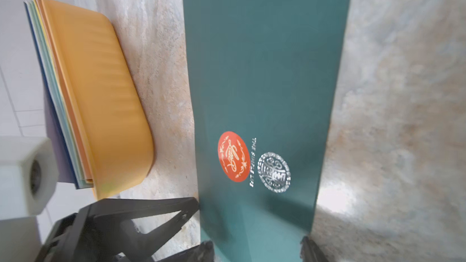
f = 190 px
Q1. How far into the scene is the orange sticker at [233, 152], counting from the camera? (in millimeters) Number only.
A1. 126

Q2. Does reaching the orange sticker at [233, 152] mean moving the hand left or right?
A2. left

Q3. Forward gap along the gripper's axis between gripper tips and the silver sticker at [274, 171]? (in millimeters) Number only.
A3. 22

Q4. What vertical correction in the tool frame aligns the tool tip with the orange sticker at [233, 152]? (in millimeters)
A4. up: 24

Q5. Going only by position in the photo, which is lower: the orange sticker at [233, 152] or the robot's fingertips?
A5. the robot's fingertips

